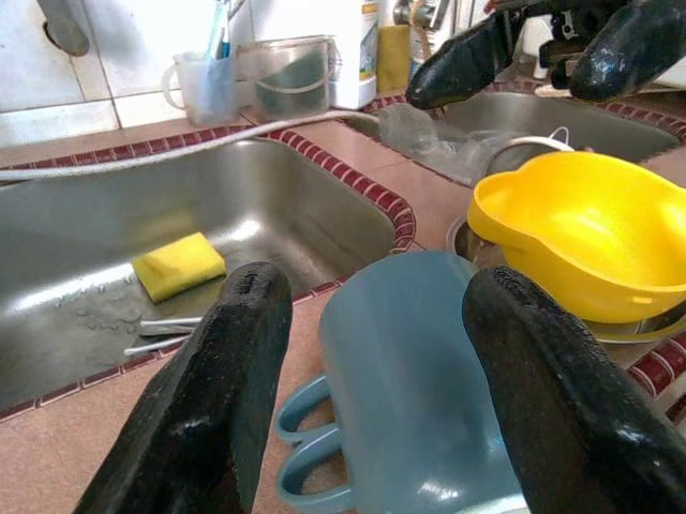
**Question:** Tell me how far into the scene the spot at x=114, y=259 sits, measured from the camera. [cm] Just the number.
**Answer:** 51.5

**Question:** Compare the spot at x=45, y=436 with the spot at x=649, y=362: which one is closer to the camera?
**Answer:** spot at x=45, y=436

**Question:** Which has the larger depth value, the spot at x=399, y=80 or the spot at x=137, y=379?
**Answer:** spot at x=399, y=80

**Question:** What is the distance between the camera and the spot at x=23, y=33? [cm] Just the number.
**Answer:** 44.5

**Question:** The spot at x=569, y=208 is how far from the camera? [cm] Just the number.
**Answer:** 27.6

